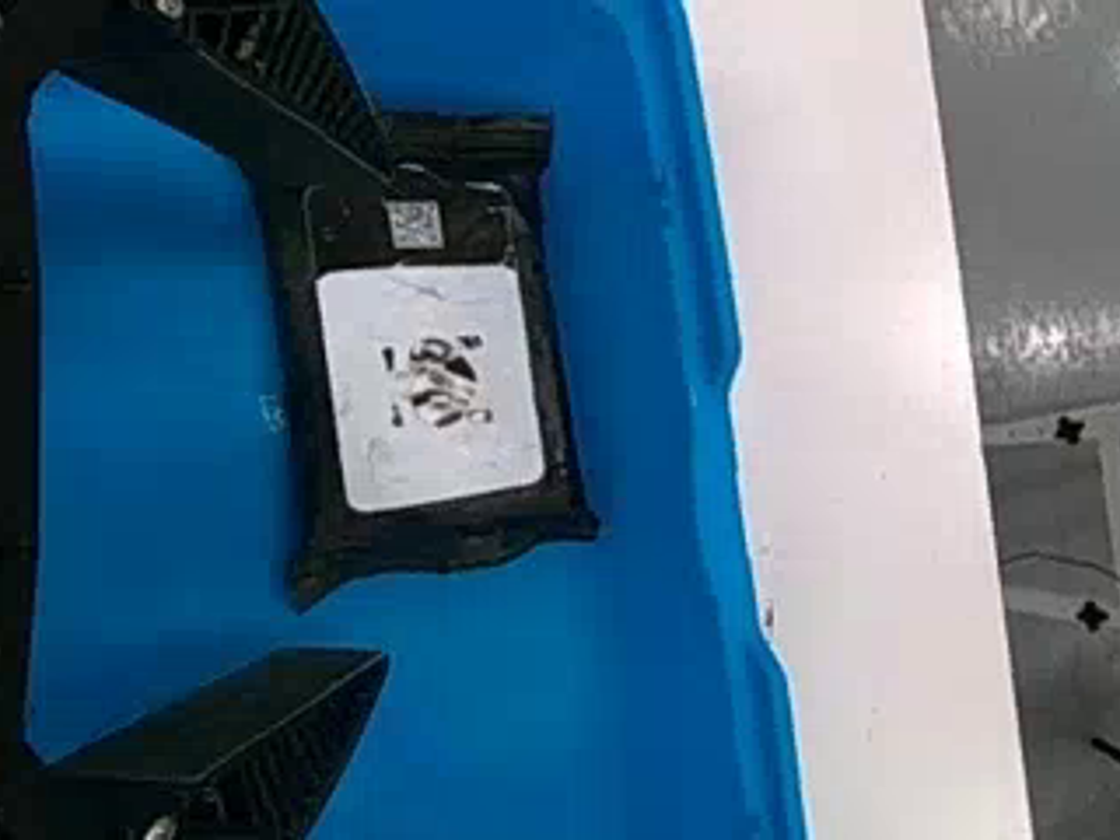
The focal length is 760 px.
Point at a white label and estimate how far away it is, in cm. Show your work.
Location: (425, 323)
Edge pixels: (415, 268), (448, 500)
Apparent span = √((448 − 415)² + (500 − 268)²) = 234 px
Real span ≈ 7.5 cm
Distance from the camera = focal length × real span ÷ apparent span = 760 × 7.5 ÷ 234 = 24.4 cm
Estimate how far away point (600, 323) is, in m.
0.24
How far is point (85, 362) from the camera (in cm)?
20.2
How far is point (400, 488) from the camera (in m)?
0.23
